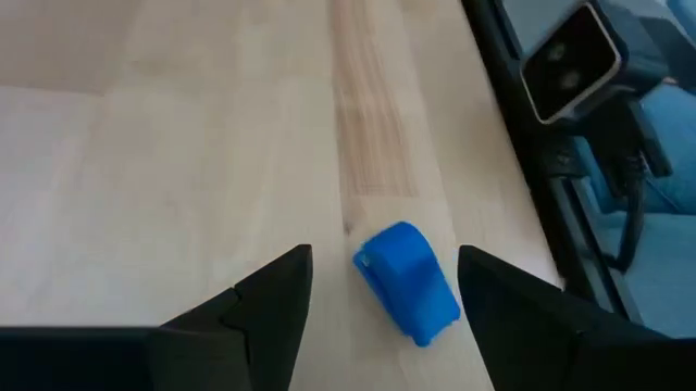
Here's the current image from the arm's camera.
- Do the fingers need to come up or go down in the wrist cam's view to aim at the stapler at (406, 285)? Answer in JSON.
- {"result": "down"}
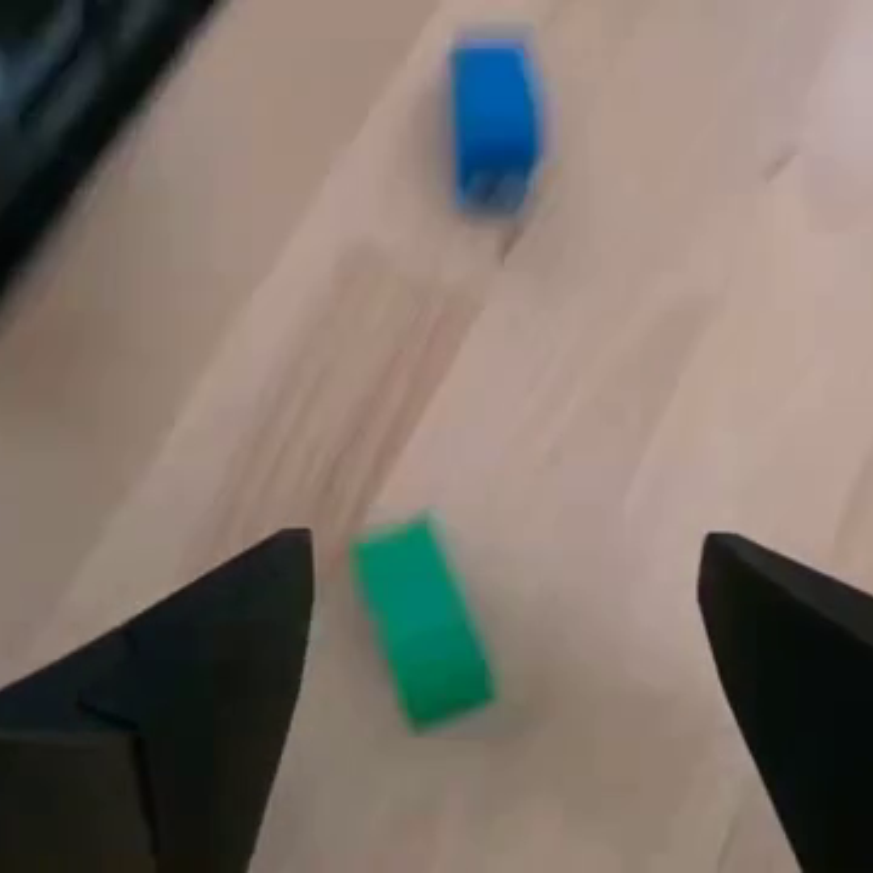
- Do the fingers need to come up or go down in the wrist cam's view to aim at the green stapler at (425, 624)? Answer in JSON.
- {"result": "down"}
